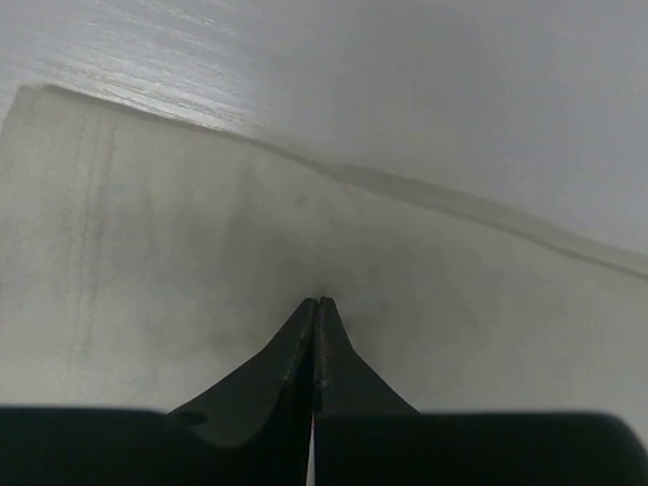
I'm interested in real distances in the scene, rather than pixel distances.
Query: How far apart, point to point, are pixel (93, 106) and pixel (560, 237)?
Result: Approximately 0.120 m.
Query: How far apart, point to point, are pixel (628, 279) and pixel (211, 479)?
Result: Approximately 0.142 m.
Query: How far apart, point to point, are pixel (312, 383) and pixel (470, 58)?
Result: Approximately 0.090 m.
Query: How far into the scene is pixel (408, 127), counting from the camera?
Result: About 0.141 m from the camera.
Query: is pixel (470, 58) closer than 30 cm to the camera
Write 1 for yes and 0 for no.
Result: 1
